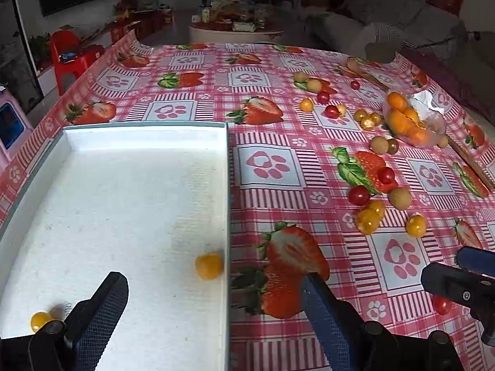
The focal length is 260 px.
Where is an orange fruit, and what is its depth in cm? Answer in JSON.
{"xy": [399, 123], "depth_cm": 29.7}
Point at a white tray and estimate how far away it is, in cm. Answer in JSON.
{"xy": [133, 200], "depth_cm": 24.2}
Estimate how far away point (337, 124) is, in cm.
33.5
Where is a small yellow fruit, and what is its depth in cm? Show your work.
Position in the image: (209, 265)
Endpoints: (205, 254), (214, 278)
Size in pixels = √((214 − 205)² + (278 − 254)²) = 26 px
True size ≈ 1.9 cm
Distance from the camera = focal length × true size / size in pixels = 260 × 1.9 / 26 = 19.0 cm
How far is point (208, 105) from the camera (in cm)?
36.5
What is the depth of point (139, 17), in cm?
261.0
